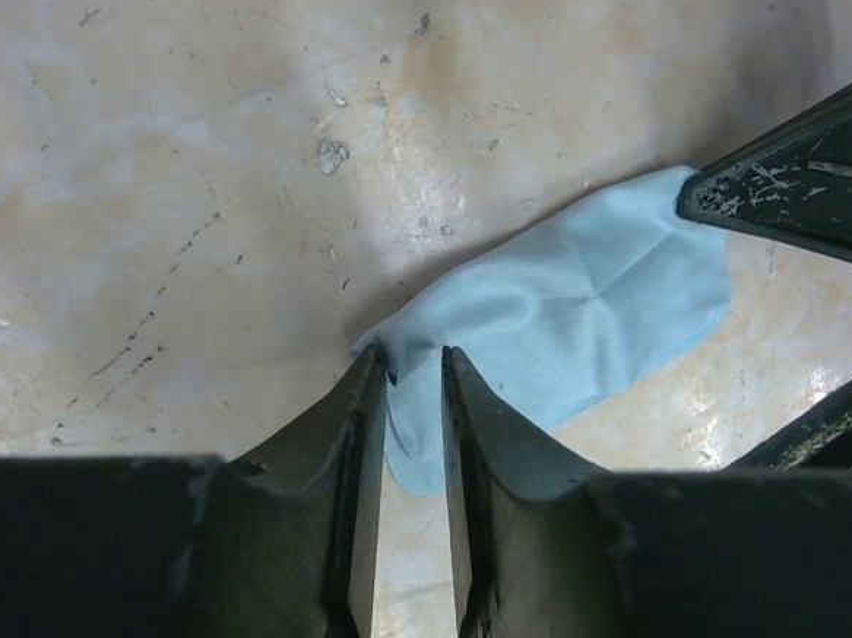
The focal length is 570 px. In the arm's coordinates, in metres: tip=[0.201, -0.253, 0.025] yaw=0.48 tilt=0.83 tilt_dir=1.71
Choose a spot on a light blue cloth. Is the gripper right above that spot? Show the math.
Light blue cloth: at (615, 286)
Spot straight below the gripper: (404, 355)
Error right in the image ≈ 0.070 m
Error up in the image ≈ 0.017 m
Image right, in the arm's axes = (cos(yaw), sin(yaw)) = (cos(0.48), sin(0.48)) = (0.887, 0.462)
Image up, in the arm's axes = (-sin(yaw), cos(yaw)) = (-0.462, 0.887)
Move = error right · image right + error up · image up = 0.070 · (0.887, 0.462) + 0.017 · (-0.462, 0.887) = (0.054, 0.047) m
Target = tip + move = (0.201, -0.253) + (0.054, 0.047) = (0.255, -0.206) m
Length of the move = √(0.054² + 0.047²) = 0.072 m
Lined up (within 0.02 m)? 0.072 ≥ 0.02, so no
